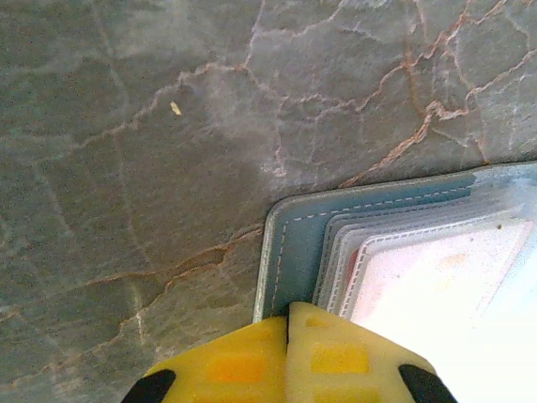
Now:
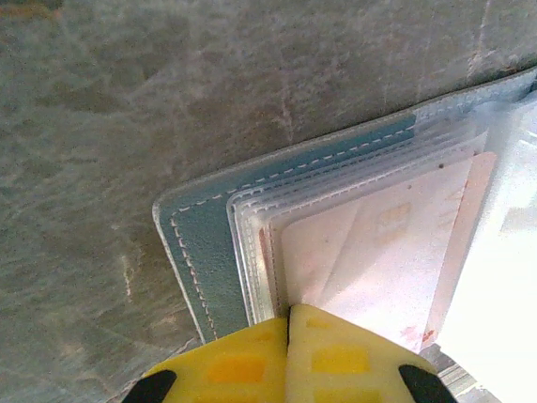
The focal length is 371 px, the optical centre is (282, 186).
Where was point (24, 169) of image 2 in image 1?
[179, 342]
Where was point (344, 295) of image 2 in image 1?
hidden
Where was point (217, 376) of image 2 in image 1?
on the gripper
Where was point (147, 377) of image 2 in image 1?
on the gripper
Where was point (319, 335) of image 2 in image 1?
on the gripper
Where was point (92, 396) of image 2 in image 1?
out of view
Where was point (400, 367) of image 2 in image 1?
on the gripper
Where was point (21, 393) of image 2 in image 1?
out of view
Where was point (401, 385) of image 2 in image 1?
on the gripper
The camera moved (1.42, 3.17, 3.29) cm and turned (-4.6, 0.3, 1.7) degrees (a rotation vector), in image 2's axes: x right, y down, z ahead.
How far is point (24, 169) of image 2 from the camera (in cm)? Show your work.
Same point in image 1: (179, 342)
Lens distortion: small
Without the rotation = (179, 342) rotated by (4.6, -0.3, -1.7) degrees = (184, 311)
Shift in x = 184 − 24 = 160 px
Pixels from centre = 184 − 282 = -98 px
Depth = (focal length × move right − pixels from centre × move ahead) / shift = (371 × 1.42 − (-98) × 3.29) / 160 = (526.82 − (-322.42)) / 160 = 849.24 / 160 = 5.3 cm
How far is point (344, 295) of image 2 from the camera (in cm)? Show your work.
Same point in image 1: hidden, so can't triangulate
Estimated depth ≈ 9.5 cm
